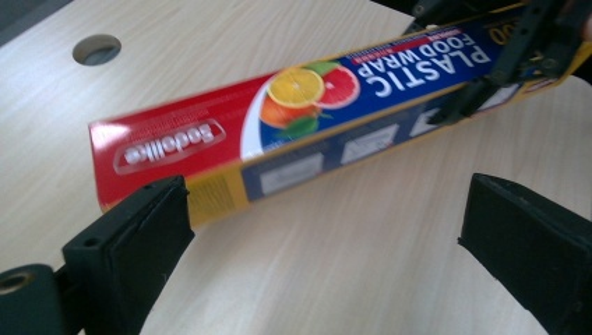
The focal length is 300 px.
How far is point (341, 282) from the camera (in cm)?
23.3
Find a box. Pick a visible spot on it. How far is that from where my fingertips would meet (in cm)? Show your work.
Where the fingertips would meet: at (321, 187), depth ≈ 11.4 cm
Box: at (256, 136), depth ≈ 15.9 cm
Forward = object depth − fingertip depth = 15.9 − 11.4 = 4.5 cm
Right of the fingertips ≈ -3.0 cm
Down from the fingertips ≈ -2.4 cm
Total distance = √(forward² + right² + down²) = √(4.5² + (-3.0)² + (-2.4)²) = 5.9 cm
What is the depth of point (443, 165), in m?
0.28
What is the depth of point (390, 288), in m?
0.23
